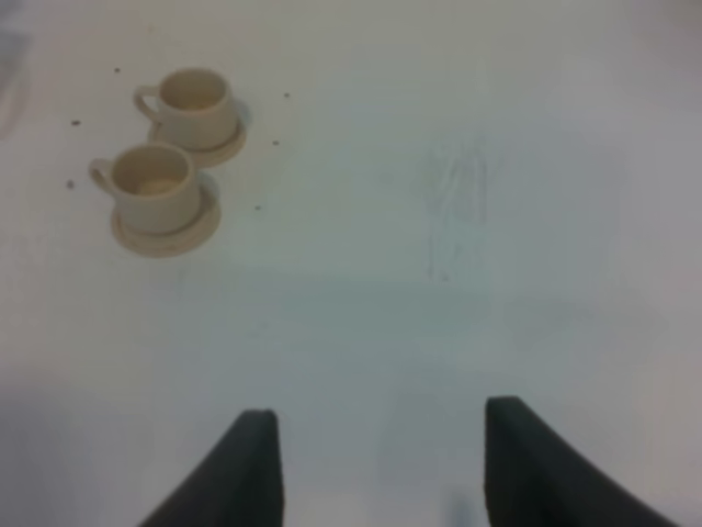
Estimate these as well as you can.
Quick sanity check: the spot at (316,168) more than 400 mm out from the camera? True or false?
True
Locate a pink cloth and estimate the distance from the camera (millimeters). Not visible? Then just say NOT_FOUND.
NOT_FOUND
Is the spot at (564,215) out past 200 mm from the camera? True or false?
True
Find any teacups. Give the pixel, then the depth in millimeters. Not visible? Then just say NOT_FOUND.
(154,187), 468 mm
